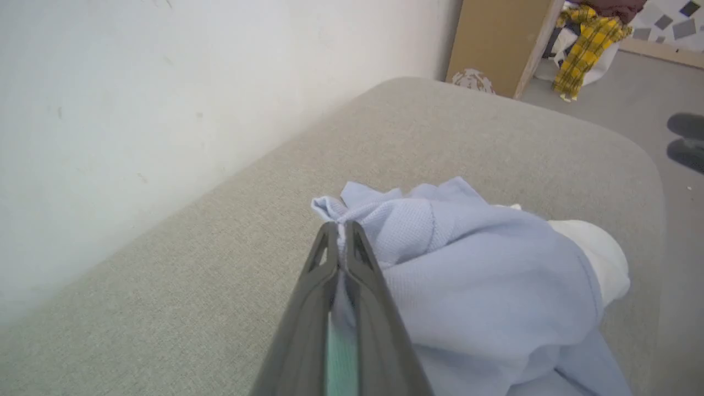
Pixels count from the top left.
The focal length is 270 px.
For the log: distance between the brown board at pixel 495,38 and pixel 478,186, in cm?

75.1

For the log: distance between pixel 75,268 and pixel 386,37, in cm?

77.9

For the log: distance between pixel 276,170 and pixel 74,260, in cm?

32.2

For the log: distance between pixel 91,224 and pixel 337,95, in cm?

52.1

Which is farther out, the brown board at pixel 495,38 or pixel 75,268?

brown board at pixel 495,38

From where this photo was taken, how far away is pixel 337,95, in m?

0.654

